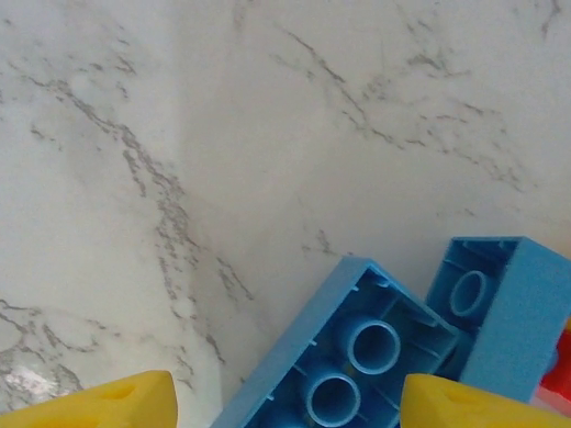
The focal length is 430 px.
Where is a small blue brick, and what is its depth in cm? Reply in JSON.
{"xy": [510, 291], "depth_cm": 9.8}
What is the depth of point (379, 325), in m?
0.10
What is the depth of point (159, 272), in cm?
11.7
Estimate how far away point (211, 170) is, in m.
0.12
